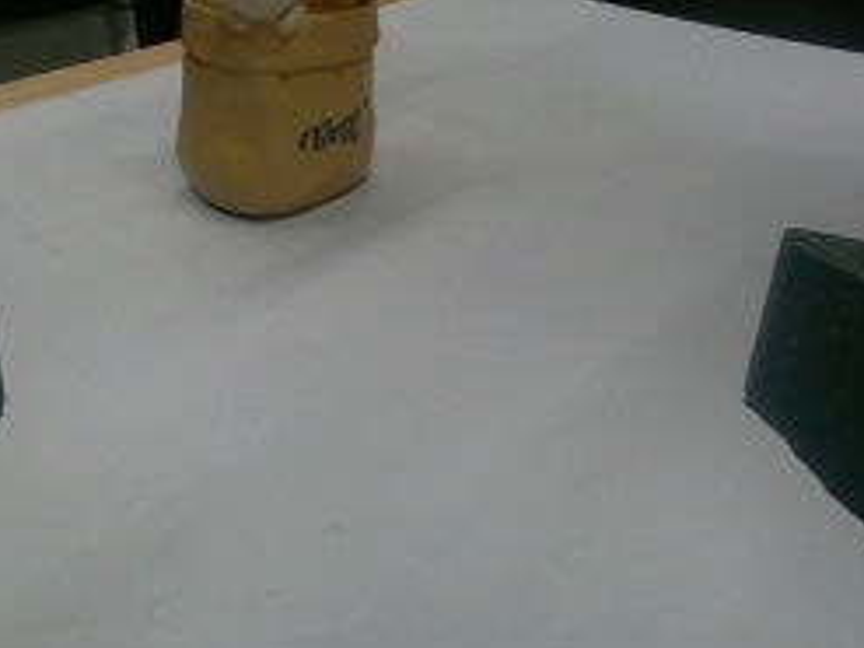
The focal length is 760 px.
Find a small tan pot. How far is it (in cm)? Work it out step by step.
Position in the image: (278, 127)
Edge pixels: (181, 92), (374, 99)
Apparent size = √((374 - 181)² + (99 - 92)²) = 193 px
Real size ≈ 7.6 cm
Distance = focal length · real size / apparent size = 760 · 7.6 / 193 = 29.9 cm
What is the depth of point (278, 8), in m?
0.259
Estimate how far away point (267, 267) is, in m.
0.279
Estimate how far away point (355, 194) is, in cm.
33.0
